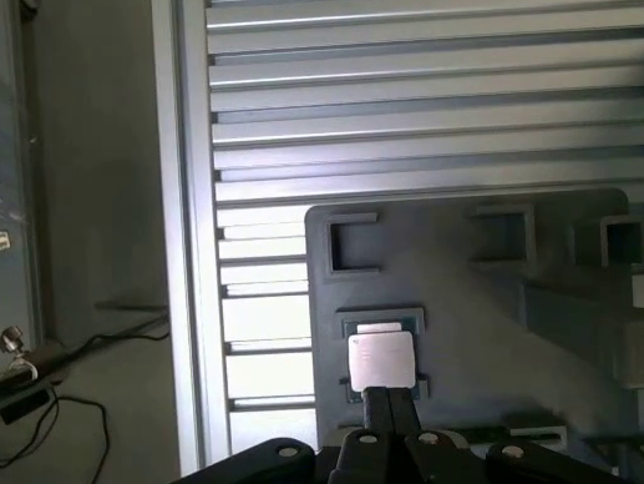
Input: How far is the point at (331, 208) from where the picture was taken? Use metres. Use a full sentence.
Output: From where the picture was taken, the point at (331, 208) is about 0.324 m away.
Input: Camera distance of the point at (470, 43)? Use metres. Use a full sentence.
Output: The camera is separated from the point at (470, 43) by 0.324 m.
Input: Could you estimate how far the point at (115, 257) is from the camera? Use metres. Use a full sentence.
Output: The point at (115, 257) lies at roughly 1.180 m from the camera.
Input: Tell me which of the point at (402, 95) and the point at (24, 248) sits nearer to the lens. Use a full sentence.
Output: Between the point at (402, 95) and the point at (24, 248), the one closer to the camera is the point at (402, 95).
Input: I want to know how far the point at (351, 292) is from the camera. Use metres. Use a full sentence.
Output: From the viewpoint of this photo, the point at (351, 292) is 0.323 m away.
